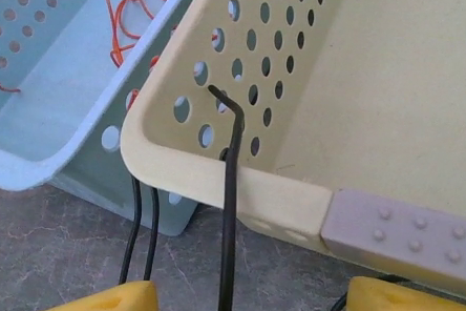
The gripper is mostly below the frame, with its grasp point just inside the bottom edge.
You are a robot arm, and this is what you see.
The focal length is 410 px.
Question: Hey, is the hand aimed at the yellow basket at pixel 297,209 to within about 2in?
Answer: yes

